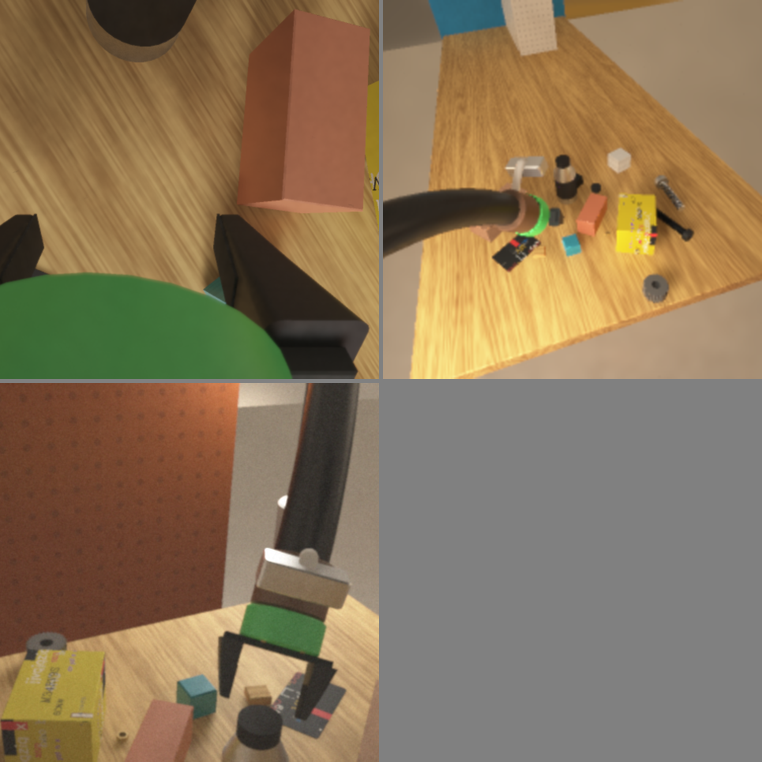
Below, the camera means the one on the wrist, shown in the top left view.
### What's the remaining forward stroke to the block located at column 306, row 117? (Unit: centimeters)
3.5 centimeters

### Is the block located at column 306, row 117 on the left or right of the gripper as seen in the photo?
right

